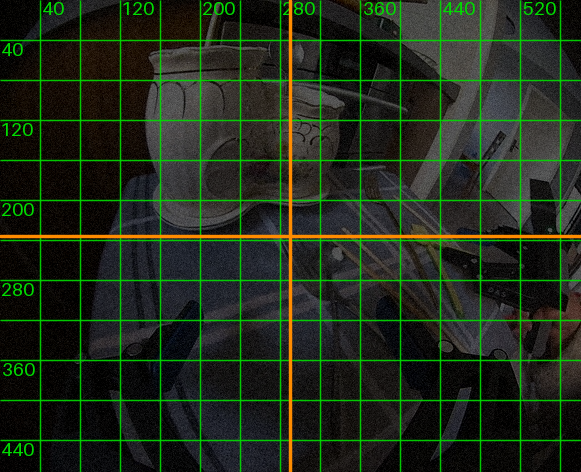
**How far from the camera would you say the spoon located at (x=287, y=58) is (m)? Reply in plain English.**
Depth: 0.171 meters.

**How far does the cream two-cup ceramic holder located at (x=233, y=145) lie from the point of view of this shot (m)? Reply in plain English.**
Maybe 0.130 meters.

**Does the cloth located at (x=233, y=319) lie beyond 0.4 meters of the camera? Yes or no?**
no

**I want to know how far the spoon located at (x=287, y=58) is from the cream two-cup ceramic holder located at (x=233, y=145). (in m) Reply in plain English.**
approx 0.135 meters

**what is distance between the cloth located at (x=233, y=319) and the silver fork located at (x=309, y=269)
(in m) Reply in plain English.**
0.076 meters

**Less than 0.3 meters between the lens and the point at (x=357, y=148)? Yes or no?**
no

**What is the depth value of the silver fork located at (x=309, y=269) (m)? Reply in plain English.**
Roughly 0.185 meters from the viewpoint.

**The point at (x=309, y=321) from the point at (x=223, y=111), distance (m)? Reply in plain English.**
Estimated: 0.149 meters.

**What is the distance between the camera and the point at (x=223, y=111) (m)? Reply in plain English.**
The point at (x=223, y=111) sits about 0.112 meters away.

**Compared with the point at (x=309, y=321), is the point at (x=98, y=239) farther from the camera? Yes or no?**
yes

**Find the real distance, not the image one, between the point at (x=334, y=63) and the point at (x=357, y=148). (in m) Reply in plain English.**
Around 0.278 meters.

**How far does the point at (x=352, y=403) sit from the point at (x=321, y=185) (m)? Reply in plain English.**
~0.207 meters

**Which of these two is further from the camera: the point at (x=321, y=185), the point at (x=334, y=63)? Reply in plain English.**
The point at (x=334, y=63) is the more distant one.

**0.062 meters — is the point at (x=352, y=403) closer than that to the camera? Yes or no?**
no

